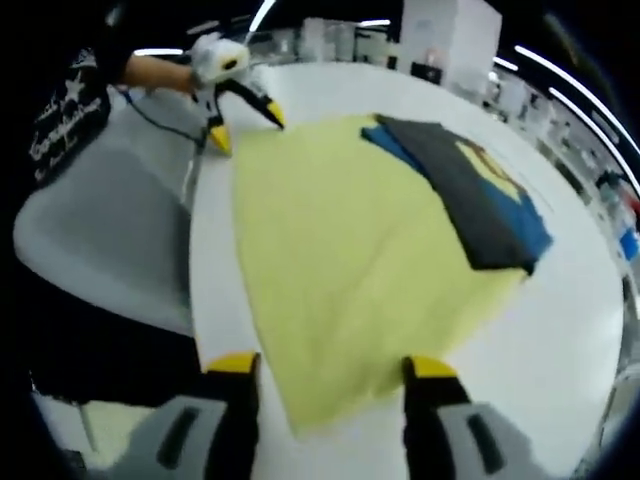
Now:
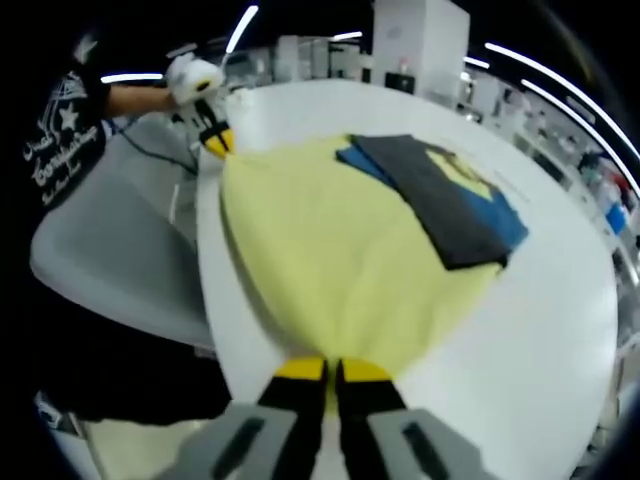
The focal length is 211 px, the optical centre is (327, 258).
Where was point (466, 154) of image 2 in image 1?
[494, 151]
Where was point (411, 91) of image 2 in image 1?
[438, 83]
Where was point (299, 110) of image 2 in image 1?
[323, 89]
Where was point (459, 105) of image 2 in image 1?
[485, 103]
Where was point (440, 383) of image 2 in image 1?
hidden
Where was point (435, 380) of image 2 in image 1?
hidden
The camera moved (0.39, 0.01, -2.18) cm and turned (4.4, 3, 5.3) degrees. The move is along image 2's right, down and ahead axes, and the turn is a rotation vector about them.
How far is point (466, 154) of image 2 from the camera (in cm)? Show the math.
Same point in image 1: (494, 151)
Lens distortion: too large to triangulate
Estimated depth: about 36.5 cm
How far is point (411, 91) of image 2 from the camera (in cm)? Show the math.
Same point in image 1: (438, 83)
Lens distortion: too large to triangulate
Estimated depth: about 186.7 cm
